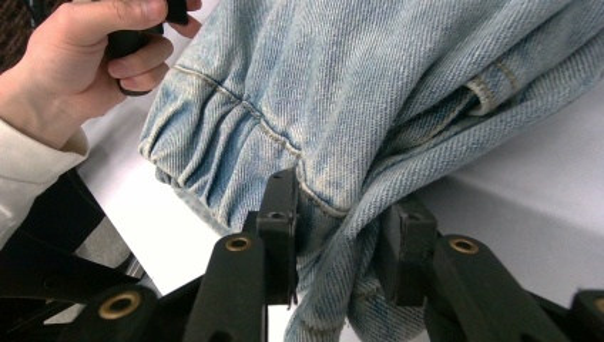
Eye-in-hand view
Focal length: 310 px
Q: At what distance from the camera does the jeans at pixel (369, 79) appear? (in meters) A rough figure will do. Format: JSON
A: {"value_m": 0.08}
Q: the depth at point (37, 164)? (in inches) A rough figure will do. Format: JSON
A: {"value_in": 10}
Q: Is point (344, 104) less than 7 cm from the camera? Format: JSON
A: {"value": false}
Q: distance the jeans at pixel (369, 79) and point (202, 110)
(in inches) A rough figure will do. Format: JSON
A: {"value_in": 3}
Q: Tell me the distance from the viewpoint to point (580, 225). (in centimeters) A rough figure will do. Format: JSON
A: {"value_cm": 11}
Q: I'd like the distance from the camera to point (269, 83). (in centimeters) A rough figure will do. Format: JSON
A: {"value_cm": 12}
